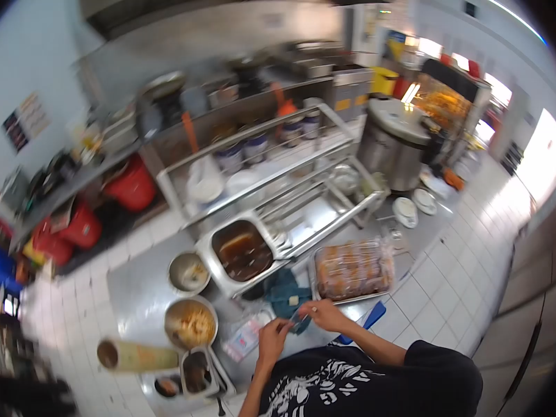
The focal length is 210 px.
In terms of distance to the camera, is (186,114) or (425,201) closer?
(425,201)

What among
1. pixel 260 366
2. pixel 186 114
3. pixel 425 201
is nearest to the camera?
pixel 260 366

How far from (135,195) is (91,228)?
1.916ft

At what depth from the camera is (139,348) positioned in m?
0.375

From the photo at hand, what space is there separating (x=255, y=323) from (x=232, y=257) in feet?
0.770

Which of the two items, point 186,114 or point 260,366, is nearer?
point 260,366

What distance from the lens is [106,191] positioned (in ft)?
4.602

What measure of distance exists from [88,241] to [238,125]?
6.360ft

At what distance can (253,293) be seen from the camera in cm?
65.0

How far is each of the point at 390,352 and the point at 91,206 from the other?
221.6 cm

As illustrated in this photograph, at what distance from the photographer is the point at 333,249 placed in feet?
2.398

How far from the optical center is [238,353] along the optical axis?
1.813 feet

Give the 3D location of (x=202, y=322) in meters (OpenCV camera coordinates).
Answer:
(-0.260, 0.397, 0.634)

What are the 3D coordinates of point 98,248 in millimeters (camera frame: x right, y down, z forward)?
(-1823, 400, 1577)

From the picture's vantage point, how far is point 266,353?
448 mm

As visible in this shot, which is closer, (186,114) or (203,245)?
(203,245)

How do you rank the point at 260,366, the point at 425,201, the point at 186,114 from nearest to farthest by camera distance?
the point at 260,366, the point at 425,201, the point at 186,114

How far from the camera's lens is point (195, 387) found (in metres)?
0.397

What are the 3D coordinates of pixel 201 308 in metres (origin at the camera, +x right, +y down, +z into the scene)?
(-0.264, 0.351, 0.656)

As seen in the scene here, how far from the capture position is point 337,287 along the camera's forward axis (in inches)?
24.87

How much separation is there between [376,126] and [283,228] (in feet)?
2.006

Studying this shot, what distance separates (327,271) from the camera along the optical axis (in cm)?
64.9

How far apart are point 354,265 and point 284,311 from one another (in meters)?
0.283
